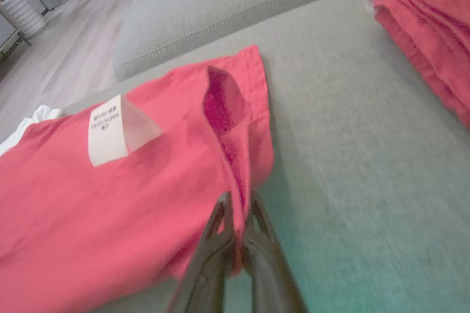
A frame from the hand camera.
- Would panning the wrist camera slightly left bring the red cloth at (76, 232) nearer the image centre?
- yes
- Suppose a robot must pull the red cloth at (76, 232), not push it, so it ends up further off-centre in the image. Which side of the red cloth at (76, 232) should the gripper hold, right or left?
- left
